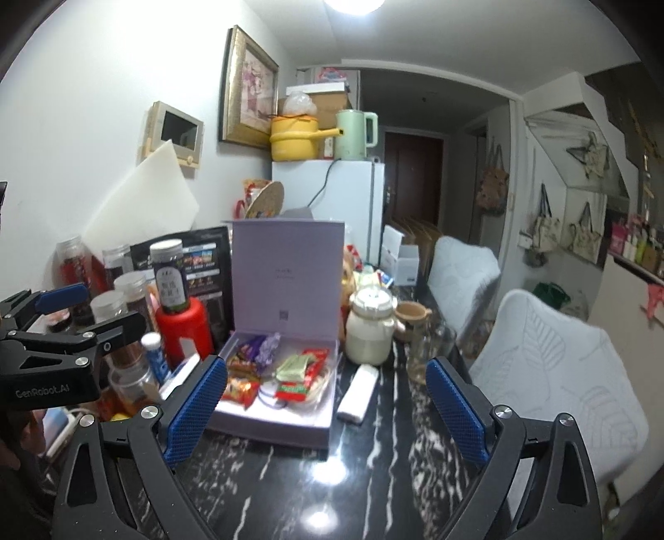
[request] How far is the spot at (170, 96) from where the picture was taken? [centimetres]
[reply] 45.1 cm
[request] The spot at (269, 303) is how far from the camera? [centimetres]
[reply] 50.0 cm
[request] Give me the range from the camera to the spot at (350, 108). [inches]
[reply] 44.9 in
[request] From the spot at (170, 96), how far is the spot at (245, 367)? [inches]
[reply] 28.1 in
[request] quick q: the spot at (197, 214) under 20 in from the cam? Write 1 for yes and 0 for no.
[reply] 0
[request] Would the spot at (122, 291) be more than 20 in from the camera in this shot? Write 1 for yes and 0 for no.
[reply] 0
